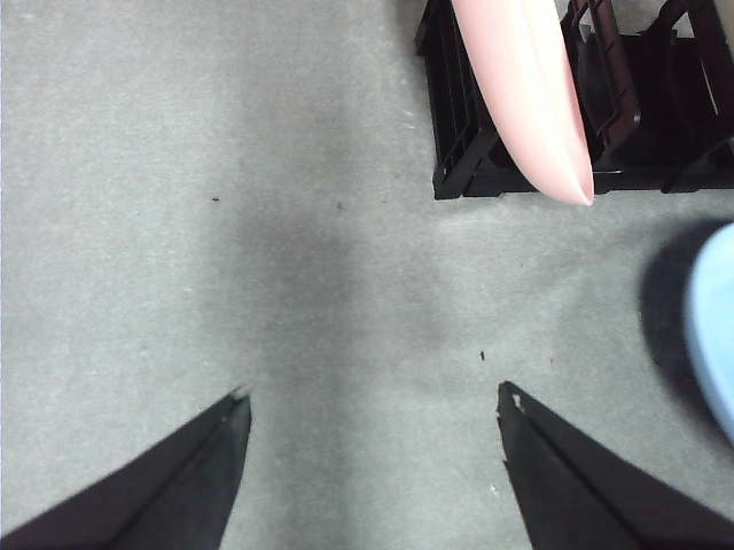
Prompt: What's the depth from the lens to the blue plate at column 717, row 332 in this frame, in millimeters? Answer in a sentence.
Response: The distance from the camera to the blue plate at column 717, row 332 is 329mm.

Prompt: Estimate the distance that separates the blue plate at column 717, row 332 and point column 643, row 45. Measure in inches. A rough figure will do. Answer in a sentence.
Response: The distance from the blue plate at column 717, row 332 to point column 643, row 45 is 8in.

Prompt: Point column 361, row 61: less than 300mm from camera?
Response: Nope

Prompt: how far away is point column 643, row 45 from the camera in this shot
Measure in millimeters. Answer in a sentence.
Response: Point column 643, row 45 appears at a camera distance of 368mm.

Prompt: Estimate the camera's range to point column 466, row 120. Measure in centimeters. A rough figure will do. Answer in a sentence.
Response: Looking through the camera, point column 466, row 120 is about 28cm away.

